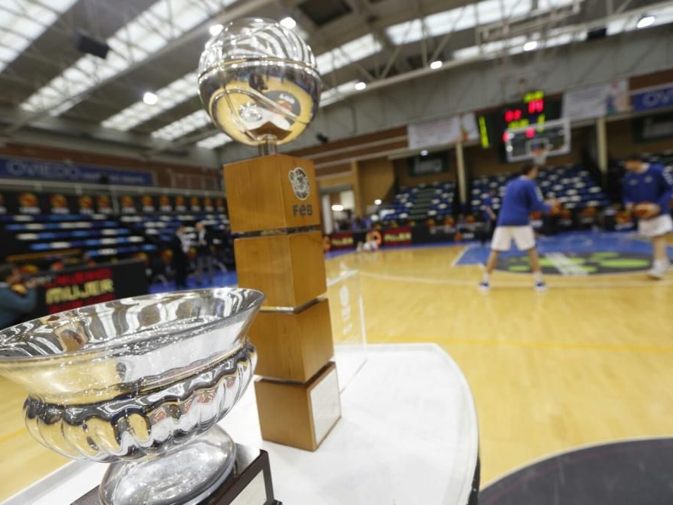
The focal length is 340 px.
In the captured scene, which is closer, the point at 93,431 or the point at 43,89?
the point at 93,431

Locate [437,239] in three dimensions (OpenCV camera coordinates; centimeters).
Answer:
(301, -38, 1012)

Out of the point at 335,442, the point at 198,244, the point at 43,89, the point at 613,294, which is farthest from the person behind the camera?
the point at 43,89

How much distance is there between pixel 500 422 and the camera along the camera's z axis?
55.5 inches

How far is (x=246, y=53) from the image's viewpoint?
25.6 inches

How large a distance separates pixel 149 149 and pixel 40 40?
6699 millimetres

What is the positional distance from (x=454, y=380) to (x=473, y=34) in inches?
465

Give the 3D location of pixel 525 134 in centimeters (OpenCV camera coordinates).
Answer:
(559, -348, 1003)

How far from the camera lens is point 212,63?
0.67 metres

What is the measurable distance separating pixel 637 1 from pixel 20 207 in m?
16.8

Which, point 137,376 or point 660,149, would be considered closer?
point 137,376

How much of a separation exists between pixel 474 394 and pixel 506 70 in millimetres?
12454

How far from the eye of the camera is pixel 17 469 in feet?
4.76

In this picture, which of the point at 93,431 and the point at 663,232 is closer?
the point at 93,431

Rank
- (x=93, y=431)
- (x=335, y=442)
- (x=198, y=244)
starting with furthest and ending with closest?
(x=198, y=244)
(x=335, y=442)
(x=93, y=431)

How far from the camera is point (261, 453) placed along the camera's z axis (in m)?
0.44

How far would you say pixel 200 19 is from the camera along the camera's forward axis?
7.89m

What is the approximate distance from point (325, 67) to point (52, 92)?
8.40 metres

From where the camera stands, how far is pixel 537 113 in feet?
31.1

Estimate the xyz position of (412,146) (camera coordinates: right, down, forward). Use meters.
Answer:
(2.82, -3.94, 12.62)

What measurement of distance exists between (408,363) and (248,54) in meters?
0.86

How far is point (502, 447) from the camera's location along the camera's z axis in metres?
1.26

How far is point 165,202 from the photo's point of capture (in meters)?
11.7
